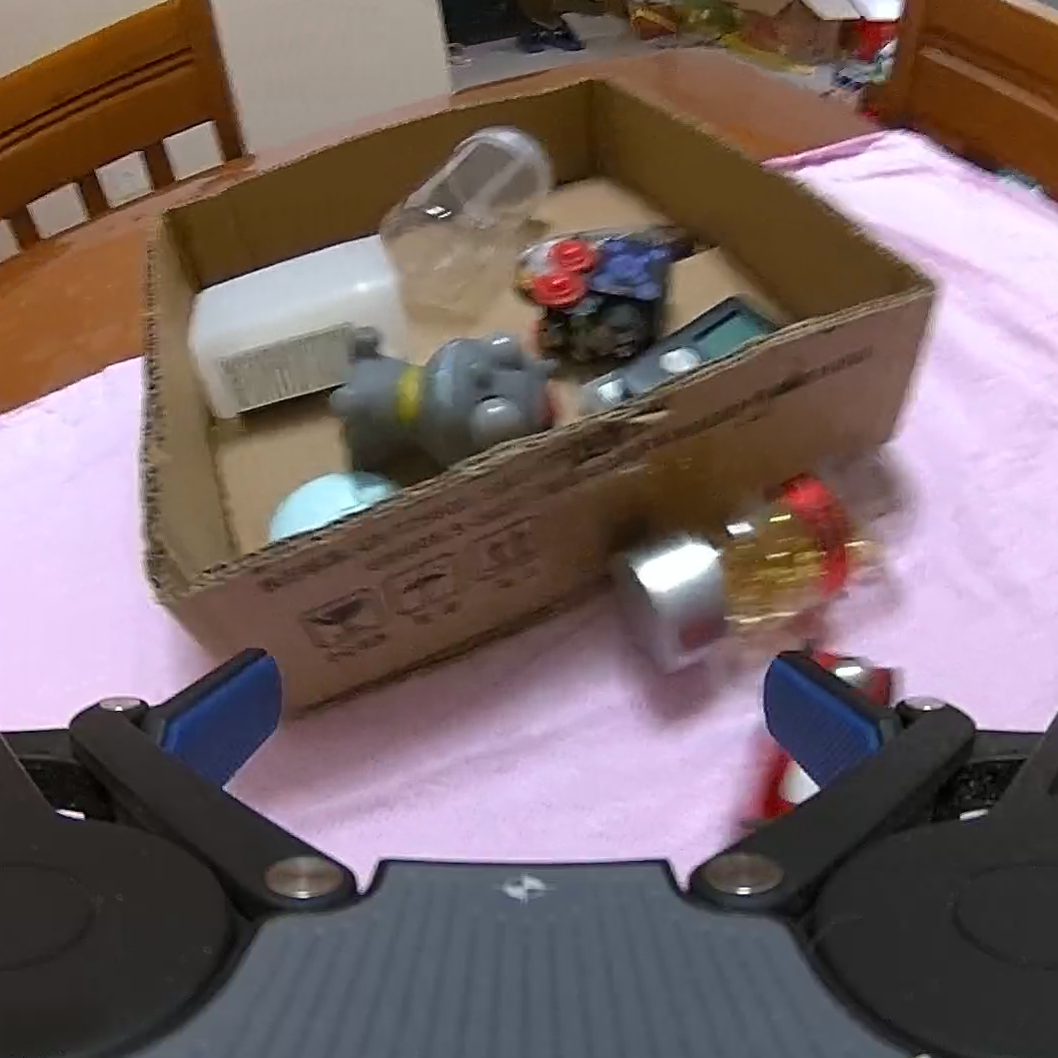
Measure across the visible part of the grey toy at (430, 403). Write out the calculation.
Physical span ≈ 7.2 cm
Edge pixels: (330, 399), (551, 409)
Apparent span = sqrt((551 - 330)^2 + (409 - 399)^2) = 221 px
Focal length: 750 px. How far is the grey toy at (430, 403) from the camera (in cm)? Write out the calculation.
Depth = focal length * physical span / apparent span = 750 * 7.2 / 221 = 24.4 cm
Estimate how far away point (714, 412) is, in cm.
19.7
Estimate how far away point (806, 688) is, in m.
0.114
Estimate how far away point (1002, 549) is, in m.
0.230
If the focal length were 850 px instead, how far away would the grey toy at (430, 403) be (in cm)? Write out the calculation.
Depth = focal length * physical span / apparent span = 850 * 7.2 / 221 = 27.7 cm
